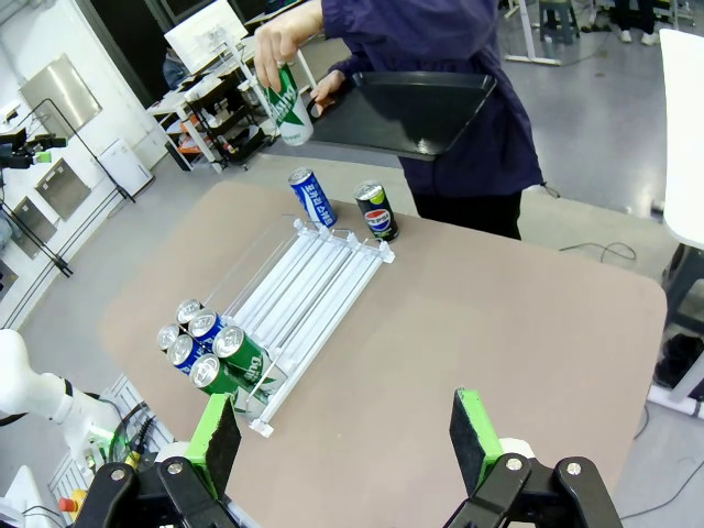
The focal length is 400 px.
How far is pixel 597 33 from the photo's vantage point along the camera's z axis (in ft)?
8.784

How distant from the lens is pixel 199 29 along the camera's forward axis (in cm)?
235.7

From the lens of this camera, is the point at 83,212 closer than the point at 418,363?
No

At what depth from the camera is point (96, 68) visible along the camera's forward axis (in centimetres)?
305.8

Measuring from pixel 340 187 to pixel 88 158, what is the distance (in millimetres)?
2843

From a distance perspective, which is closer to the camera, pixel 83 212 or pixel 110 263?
pixel 110 263

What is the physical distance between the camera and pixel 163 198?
3.294 meters

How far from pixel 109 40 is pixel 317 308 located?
165.01 inches

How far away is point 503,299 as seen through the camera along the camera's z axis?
22.75 inches

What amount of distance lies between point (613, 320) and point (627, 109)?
230.5cm

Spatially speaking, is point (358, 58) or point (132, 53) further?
point (132, 53)

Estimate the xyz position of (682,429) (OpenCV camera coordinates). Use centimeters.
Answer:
(113.6, 53.1, 97.2)

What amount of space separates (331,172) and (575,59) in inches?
84.57

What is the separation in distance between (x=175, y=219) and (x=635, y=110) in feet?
11.136

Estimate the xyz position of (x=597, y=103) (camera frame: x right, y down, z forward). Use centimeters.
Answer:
(157.4, -111.6, 208.8)

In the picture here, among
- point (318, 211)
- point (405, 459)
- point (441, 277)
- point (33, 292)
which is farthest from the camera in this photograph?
point (33, 292)

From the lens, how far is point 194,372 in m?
0.516

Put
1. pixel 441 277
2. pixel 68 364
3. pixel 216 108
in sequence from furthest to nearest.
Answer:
pixel 216 108 → pixel 68 364 → pixel 441 277

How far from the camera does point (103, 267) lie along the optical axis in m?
2.960

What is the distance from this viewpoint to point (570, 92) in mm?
2248

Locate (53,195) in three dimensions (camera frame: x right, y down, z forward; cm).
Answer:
(-299.5, -80.6, 312.3)

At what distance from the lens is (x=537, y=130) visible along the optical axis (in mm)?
2117

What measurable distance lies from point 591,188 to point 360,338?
5.534 ft
